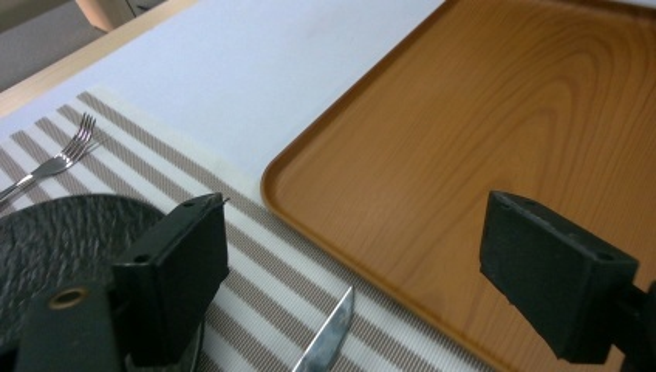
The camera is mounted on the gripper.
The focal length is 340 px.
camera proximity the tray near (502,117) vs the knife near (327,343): the knife
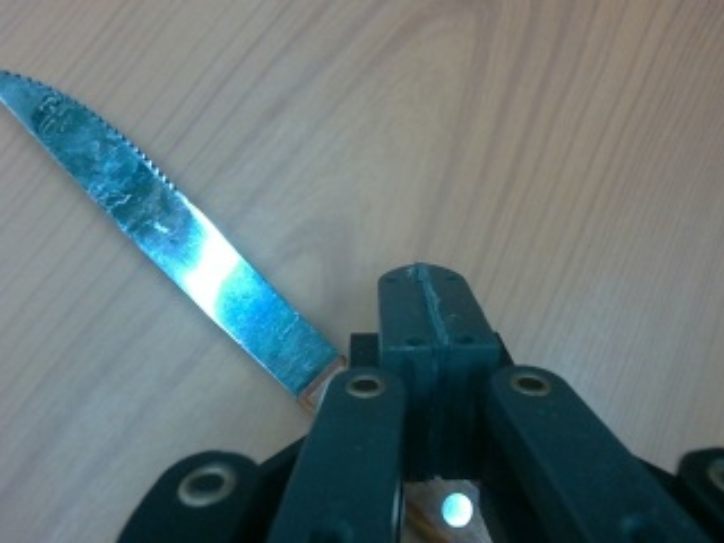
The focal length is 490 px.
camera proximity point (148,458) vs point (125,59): point (148,458)
